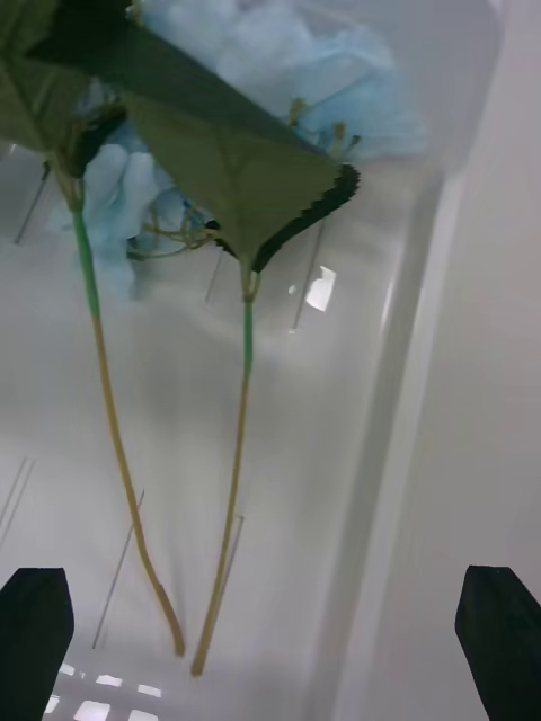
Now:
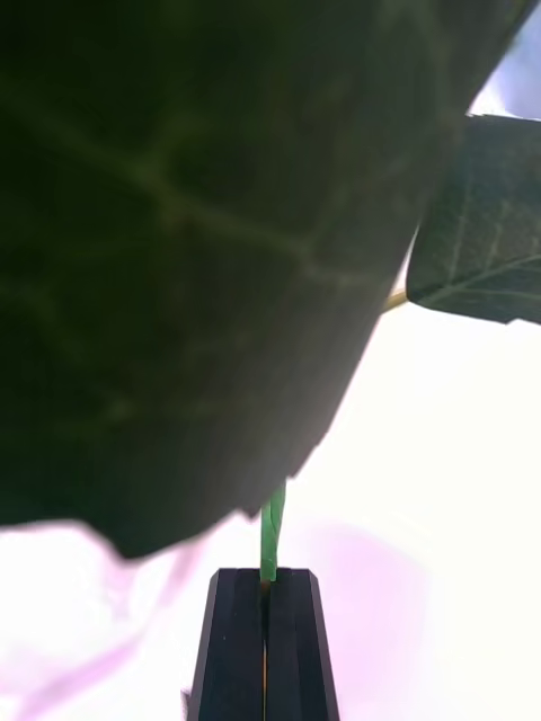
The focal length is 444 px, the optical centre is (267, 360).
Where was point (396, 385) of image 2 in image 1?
out of view
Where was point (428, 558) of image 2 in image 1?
out of view
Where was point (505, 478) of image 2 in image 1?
out of view
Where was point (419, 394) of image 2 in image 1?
out of view
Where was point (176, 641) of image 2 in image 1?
out of view
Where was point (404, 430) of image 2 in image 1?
out of view
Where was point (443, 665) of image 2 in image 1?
out of view
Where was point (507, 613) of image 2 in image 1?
out of view
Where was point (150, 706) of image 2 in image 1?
out of view
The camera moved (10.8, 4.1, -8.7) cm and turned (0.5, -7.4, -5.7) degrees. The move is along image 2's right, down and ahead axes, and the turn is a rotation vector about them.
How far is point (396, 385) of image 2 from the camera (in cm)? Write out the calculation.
In image 1: out of view, so can't triangulate
Estimated depth: about 32.7 cm
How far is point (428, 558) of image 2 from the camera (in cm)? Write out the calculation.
In image 1: out of view, so can't triangulate
Estimated depth: about 30.2 cm
